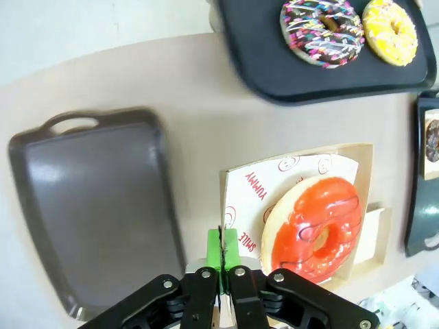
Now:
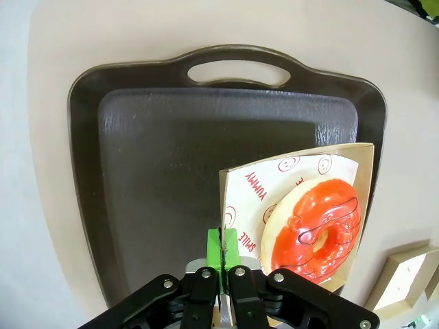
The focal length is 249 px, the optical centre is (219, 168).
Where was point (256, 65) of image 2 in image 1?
[83, 118]
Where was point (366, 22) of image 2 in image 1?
[153, 62]
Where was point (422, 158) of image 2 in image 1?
[239, 148]
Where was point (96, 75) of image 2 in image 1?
[14, 141]
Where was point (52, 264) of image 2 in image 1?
[15, 250]
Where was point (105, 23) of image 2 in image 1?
[18, 109]
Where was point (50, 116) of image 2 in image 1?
[3, 161]
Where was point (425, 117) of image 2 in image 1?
[231, 114]
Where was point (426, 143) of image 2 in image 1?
[240, 135]
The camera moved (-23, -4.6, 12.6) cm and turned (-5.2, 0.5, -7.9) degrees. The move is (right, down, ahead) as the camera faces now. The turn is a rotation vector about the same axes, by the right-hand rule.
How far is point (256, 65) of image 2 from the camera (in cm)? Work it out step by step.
Same point in image 1: (83, 118)
Lens distortion: too large to triangulate
Estimated depth ≈ 20.2 cm
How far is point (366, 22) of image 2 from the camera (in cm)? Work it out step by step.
Same point in image 1: (153, 62)
Lens distortion: too large to triangulate
Estimated depth ≈ 19.5 cm
